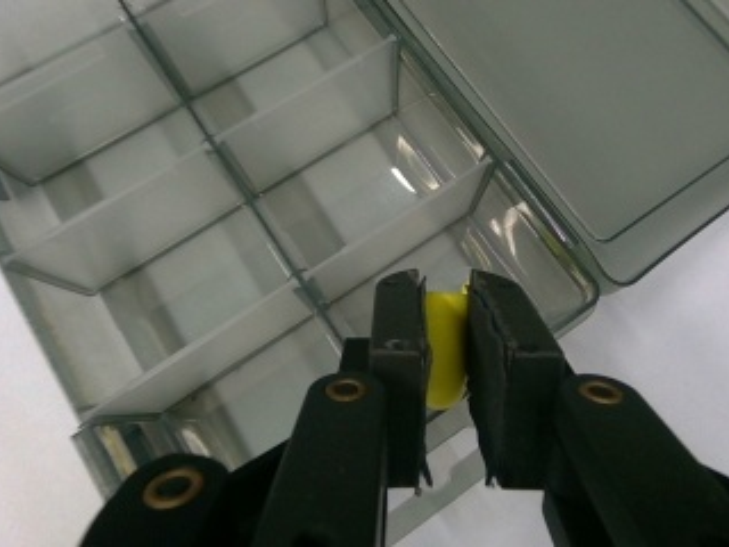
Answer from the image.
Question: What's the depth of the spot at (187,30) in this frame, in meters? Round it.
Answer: 0.17 m or so.

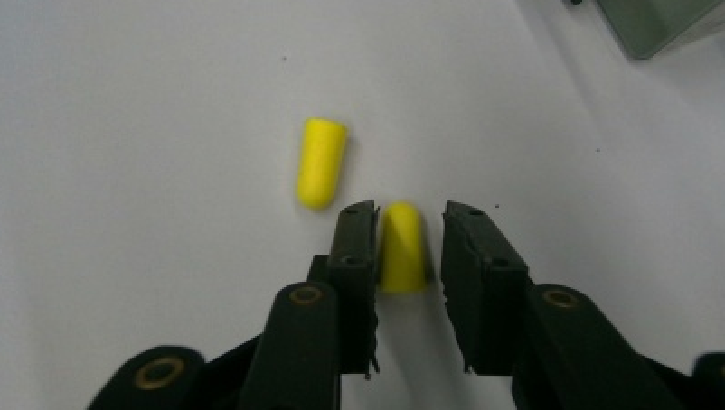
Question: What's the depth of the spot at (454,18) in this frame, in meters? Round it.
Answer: 0.13 m or so.

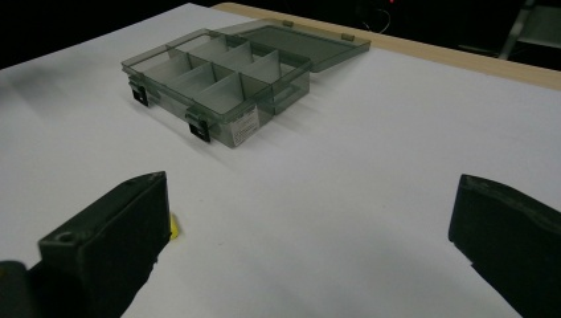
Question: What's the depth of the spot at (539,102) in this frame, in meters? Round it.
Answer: 0.29 m or so.

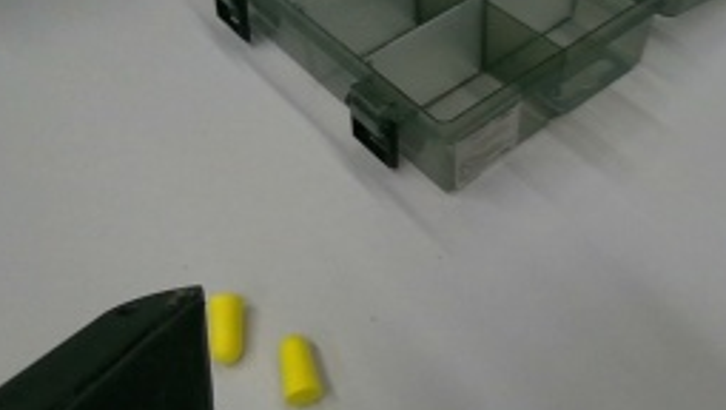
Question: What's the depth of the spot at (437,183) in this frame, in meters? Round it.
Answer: 0.26 m or so.

